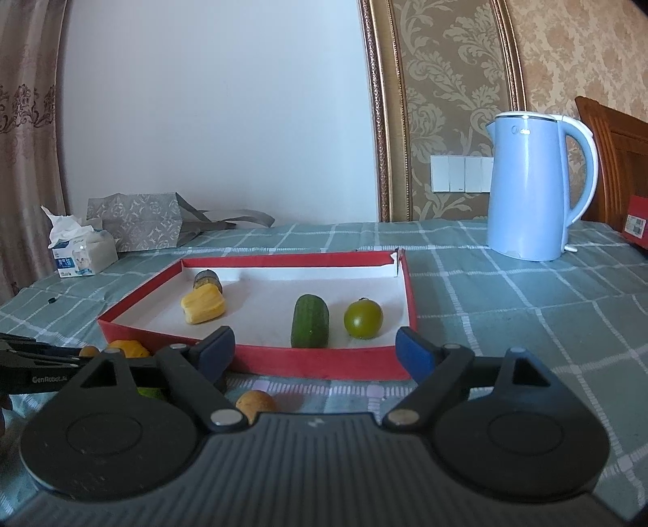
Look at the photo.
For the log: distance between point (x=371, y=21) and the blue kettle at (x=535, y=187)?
537 millimeters.

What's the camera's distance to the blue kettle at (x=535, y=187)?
365 millimeters.

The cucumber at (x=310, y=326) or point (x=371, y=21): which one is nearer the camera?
The cucumber at (x=310, y=326).

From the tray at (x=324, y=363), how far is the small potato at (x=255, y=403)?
59 millimeters.

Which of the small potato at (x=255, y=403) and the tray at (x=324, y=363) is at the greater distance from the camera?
The tray.

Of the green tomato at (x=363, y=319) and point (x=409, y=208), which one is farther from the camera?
Point (x=409, y=208).

